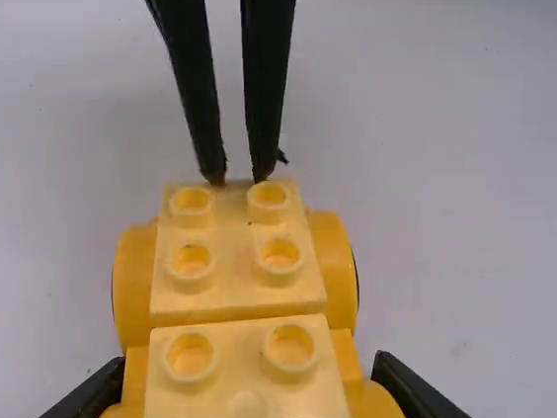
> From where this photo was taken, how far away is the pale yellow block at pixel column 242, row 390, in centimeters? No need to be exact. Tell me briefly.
That's 6 cm.
